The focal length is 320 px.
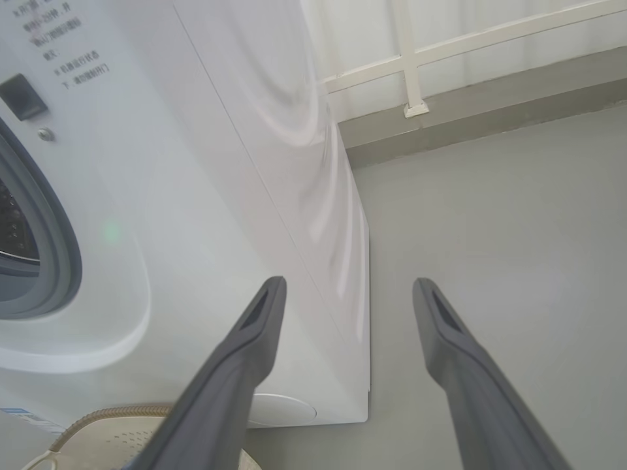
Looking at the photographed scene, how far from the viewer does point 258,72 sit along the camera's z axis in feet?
0.939

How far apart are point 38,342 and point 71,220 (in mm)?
232

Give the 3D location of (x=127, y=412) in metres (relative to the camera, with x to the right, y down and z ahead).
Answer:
(-0.240, 0.228, 0.410)

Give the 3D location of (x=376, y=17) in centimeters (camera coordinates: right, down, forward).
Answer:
(18.7, -64.4, 98.2)

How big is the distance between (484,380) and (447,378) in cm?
1.1

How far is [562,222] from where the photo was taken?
575mm

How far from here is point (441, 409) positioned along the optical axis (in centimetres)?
40.2

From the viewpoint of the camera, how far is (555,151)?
0.755 meters

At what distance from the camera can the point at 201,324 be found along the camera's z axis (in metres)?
0.290

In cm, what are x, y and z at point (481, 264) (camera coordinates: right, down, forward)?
(30.9, 5.4, 56.8)

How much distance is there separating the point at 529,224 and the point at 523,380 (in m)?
0.335

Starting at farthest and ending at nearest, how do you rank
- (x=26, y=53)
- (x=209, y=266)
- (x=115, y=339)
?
(x=115, y=339)
(x=209, y=266)
(x=26, y=53)

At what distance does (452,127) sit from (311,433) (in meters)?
0.884

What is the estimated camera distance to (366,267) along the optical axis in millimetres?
613

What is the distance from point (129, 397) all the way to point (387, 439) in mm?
341

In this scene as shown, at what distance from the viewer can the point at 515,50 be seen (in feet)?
3.364

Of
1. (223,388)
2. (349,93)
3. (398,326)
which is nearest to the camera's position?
(223,388)

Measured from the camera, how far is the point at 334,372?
328 mm

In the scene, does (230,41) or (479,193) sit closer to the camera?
(230,41)

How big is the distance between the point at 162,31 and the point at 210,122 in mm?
48

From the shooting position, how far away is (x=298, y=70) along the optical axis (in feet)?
1.370

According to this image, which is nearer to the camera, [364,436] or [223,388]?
[223,388]
